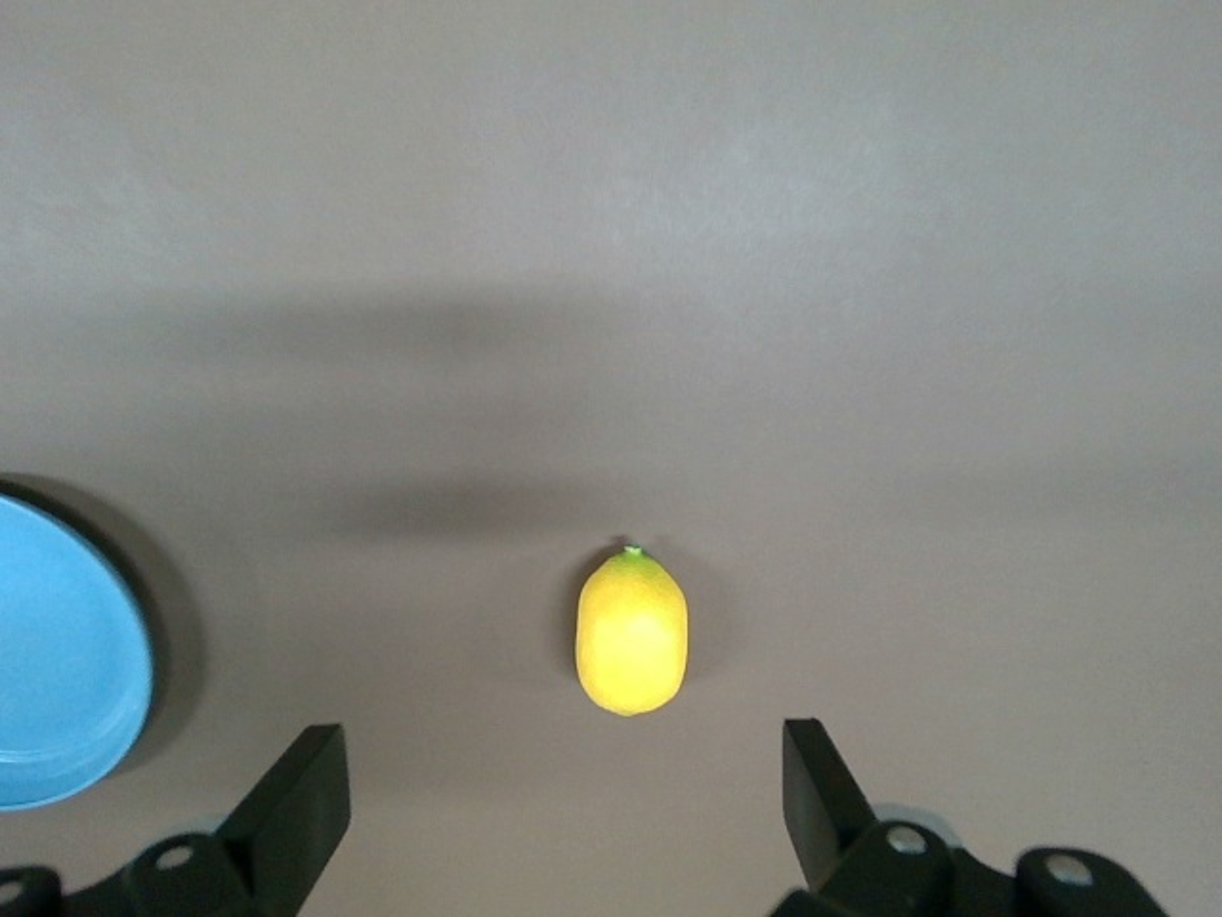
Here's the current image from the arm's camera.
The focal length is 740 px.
Can you estimate how long the lemon is? Measure in inches.
Answer: It's about 3.5 in long.
Let's figure out how wide the lemon is. Measure in inches.
Answer: Close to 2.3 in.
Along the viewing direction, how far away is the lemon? Measure in inches.
Answer: 14.5 in, roughly.
